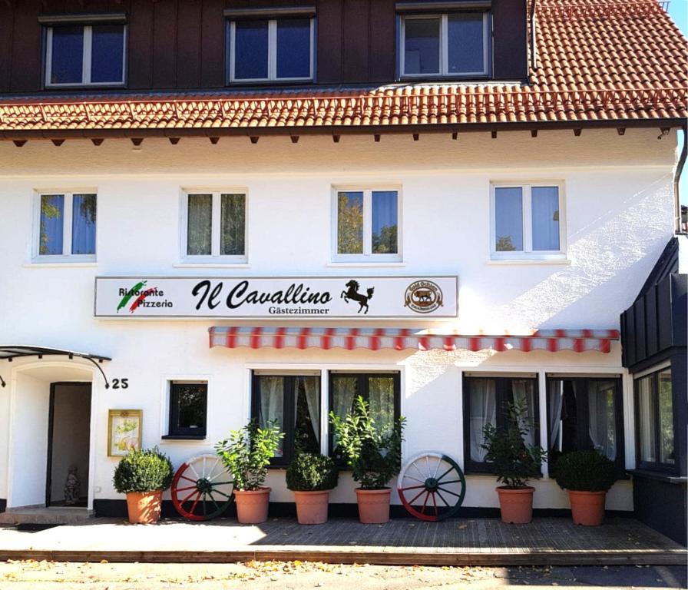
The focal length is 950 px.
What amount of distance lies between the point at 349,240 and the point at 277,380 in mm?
2714

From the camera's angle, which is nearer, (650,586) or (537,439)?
(650,586)

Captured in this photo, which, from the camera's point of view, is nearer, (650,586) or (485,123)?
(650,586)

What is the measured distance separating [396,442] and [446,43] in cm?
726

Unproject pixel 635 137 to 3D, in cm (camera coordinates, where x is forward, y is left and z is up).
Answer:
(1583, -484, 261)

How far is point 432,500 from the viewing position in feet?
50.9

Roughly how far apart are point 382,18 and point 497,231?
451cm

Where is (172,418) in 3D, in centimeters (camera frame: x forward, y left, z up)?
(1645, 296, -213)

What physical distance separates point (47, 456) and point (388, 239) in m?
7.41

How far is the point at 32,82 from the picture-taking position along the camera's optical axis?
1789 centimetres

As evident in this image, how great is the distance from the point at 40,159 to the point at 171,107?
256cm

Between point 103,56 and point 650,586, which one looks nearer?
point 650,586

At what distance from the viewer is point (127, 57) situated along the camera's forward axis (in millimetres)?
17781

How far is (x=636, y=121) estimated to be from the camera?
15.0 m

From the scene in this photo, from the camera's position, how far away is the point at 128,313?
16328 mm

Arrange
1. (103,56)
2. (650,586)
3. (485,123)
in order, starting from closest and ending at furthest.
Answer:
(650,586), (485,123), (103,56)

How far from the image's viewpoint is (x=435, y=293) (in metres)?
15.9

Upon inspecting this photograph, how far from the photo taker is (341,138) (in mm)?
16391

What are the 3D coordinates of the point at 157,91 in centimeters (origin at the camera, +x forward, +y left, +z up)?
(1759, 345, 376)

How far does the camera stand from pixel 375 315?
1593cm

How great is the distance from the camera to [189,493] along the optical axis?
15898 mm

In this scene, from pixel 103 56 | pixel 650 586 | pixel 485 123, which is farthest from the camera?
pixel 103 56

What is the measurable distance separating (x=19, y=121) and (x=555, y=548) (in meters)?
11.2
